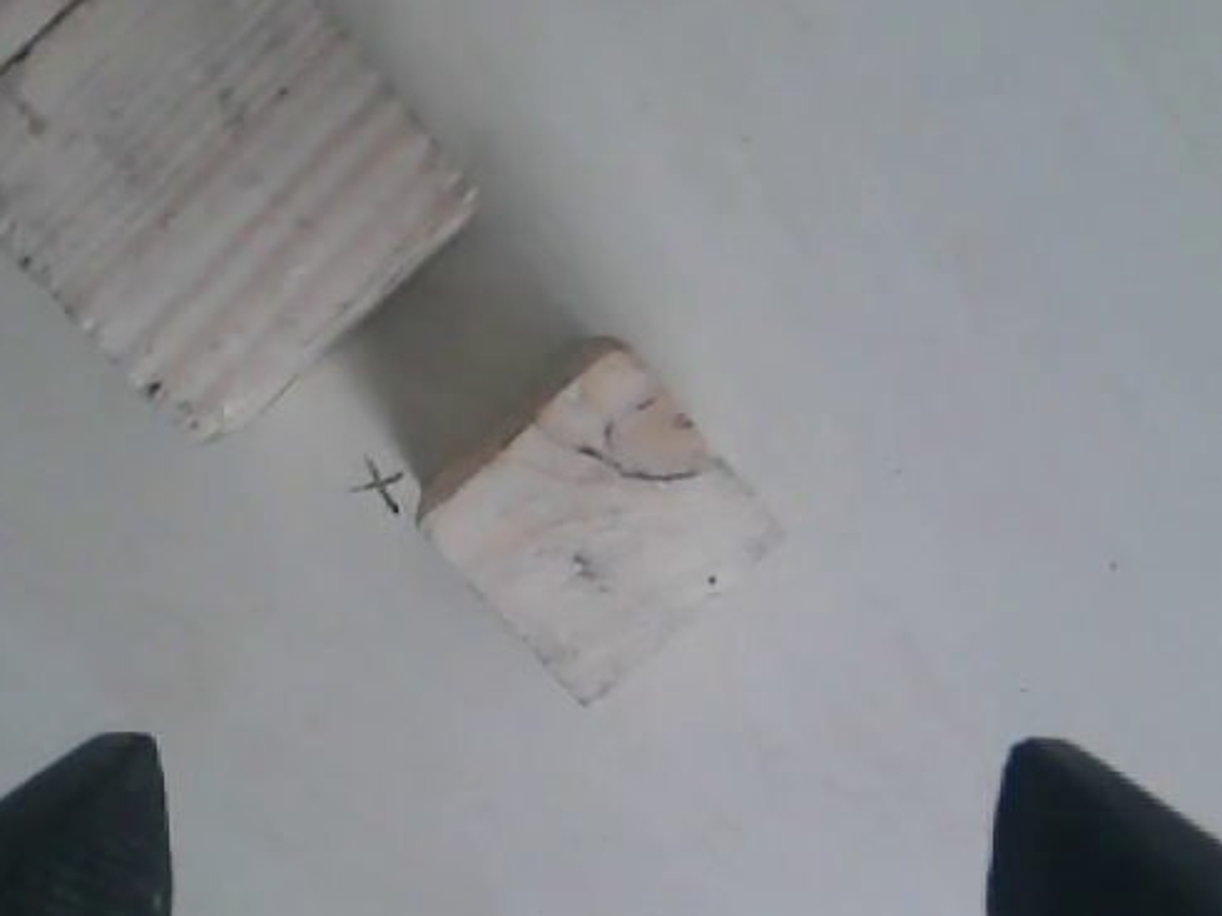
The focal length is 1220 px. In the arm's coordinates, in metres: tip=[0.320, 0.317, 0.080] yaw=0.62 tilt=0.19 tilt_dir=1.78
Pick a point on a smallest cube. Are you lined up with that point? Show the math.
Smallest cube: pixel (601, 511)
Spot straight below the gripper: (538, 631)
Gap right in the picture ≈ 0.009 m
Gap up in the picture ≈ 0.018 m
Picture right, in the arm's axes = (cos(yaw), sin(yaw)) = (cos(0.62), sin(0.62)) = (0.814, 0.581)
Picture up, in the arm's axes = (-sin(yaw), cos(yaw)) = (-0.581, 0.814)
Move = gap right × picture right + gap up × picture up = 0.009 × (0.814, 0.581) + 0.018 × (-0.581, 0.814) = (-0.003, 0.020) m
Goal = tip + move = (0.320, 0.317) + (-0.003, 0.020) = (0.317, 0.337) m
Distance to move = √((-0.003)² + 0.020²) = 0.02022 m
Lined up (within 0.02 m)? 0.02022 ≥ 0.02, so no
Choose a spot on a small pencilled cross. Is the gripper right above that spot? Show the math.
Small pencilled cross: pixel (377, 484)
Spot straight below the gripper: (538, 631)
Gap right in the picture ≈ -0.026 m
Gap up in the picture ≈ 0.015 m
Picture right, in the arm's axes = (cos(yaw), sin(yaw)) = (cos(0.62), sin(0.62)) = (0.814, 0.581)
Picture up, in the arm's axes = (-sin(yaw), cos(yaw)) = (-0.581, 0.814)
Move = gap right × picture right + gap up × picture up = -0.026 × (0.814, 0.581) + 0.015 × (-0.581, 0.814) = (-0.030, -0.003) m
Goal = tip + move = (0.320, 0.317) + (-0.030, -0.003) = (0.290, 0.314) m
Distance to move = √((-0.030)² + (-0.003)²) = 0.030 m
Lined up (within 0.02 m)? 0.030 ≥ 0.02, so no
